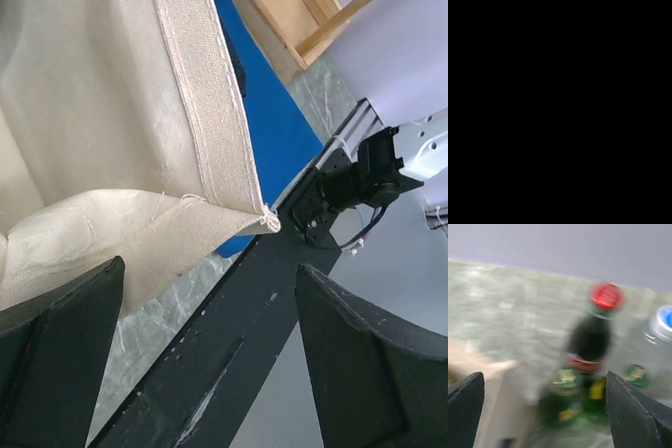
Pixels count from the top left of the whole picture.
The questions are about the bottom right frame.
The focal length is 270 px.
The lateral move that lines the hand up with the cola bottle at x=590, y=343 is 0.045 m right.
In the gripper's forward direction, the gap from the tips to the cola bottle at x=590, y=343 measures 0.109 m.
